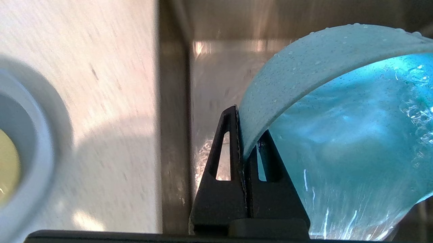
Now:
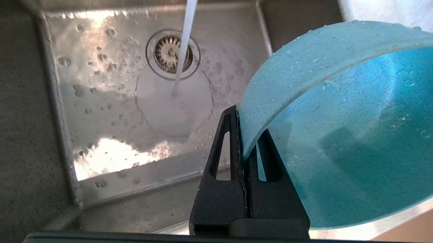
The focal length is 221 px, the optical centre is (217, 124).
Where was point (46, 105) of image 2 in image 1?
[185, 124]
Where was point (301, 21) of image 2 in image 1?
out of view
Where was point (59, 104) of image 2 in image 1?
[192, 122]
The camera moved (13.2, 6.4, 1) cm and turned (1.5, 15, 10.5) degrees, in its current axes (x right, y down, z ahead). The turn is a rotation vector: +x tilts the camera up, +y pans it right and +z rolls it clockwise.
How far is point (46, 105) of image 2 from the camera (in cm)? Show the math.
Same point in image 1: (185, 124)
Lens distortion: small
With the camera's turn undone = (185, 124) rotated by (-1.5, -15, -10.5) degrees = (124, 142)
Parallax in x = 124 - 46 = 78 px
Pixels from centre = 124 - 217 = -93 px
Depth = (focal length * move right - pixels from centre * move ahead) / parallax = (221 * 13.2 - (-93) * 1) / 78 = (2917.2 - (-93)) / 78 = 3010.2 / 78 = 38.6 cm
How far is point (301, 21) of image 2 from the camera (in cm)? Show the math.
Same point in image 1: out of view, so can't triangulate
Depth by eye ~ 43.6 cm
